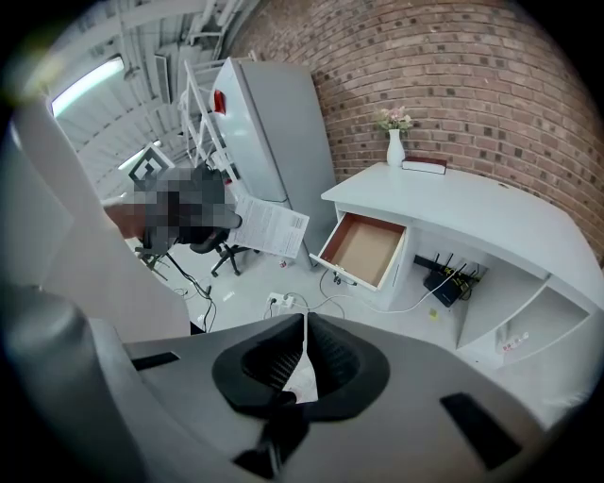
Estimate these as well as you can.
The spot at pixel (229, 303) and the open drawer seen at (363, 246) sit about 135 cm from each other.
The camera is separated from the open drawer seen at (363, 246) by 67 cm.
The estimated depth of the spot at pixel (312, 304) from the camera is 108 cm.
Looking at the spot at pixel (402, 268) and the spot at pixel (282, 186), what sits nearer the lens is the spot at pixel (402, 268).
